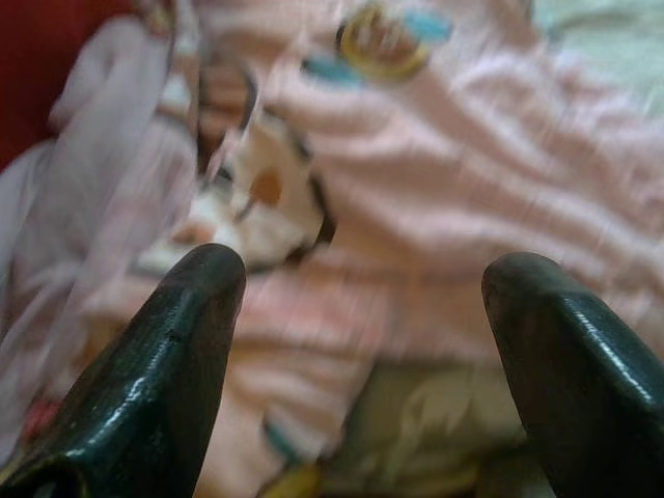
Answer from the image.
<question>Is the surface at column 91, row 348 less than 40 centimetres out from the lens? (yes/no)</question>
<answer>yes</answer>
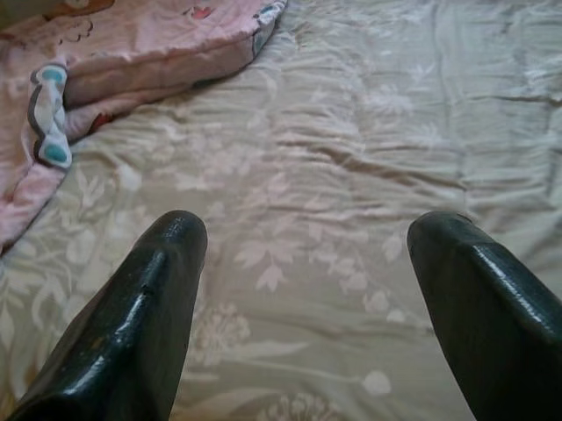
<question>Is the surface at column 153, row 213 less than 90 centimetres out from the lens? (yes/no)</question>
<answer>yes</answer>
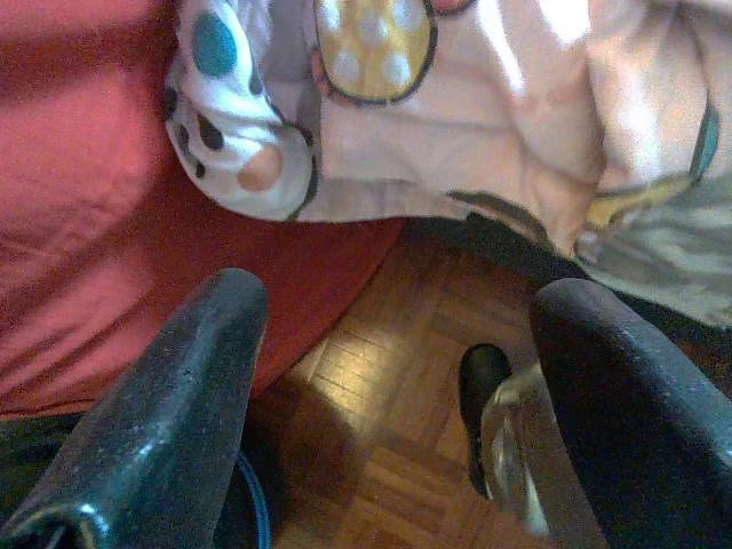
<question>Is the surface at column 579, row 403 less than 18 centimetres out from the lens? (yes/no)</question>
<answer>yes</answer>
